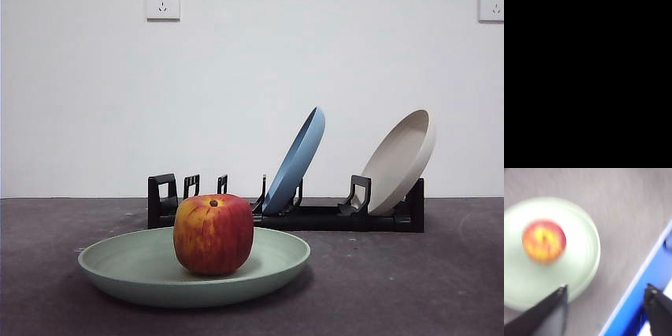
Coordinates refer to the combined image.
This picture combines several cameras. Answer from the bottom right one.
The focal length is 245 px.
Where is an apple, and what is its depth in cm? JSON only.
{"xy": [543, 240], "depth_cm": 38.3}
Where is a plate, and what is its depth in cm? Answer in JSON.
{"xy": [511, 275], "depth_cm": 42.3}
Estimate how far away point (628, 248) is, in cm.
44.3
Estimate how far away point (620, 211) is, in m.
0.47
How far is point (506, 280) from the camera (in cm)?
41.8
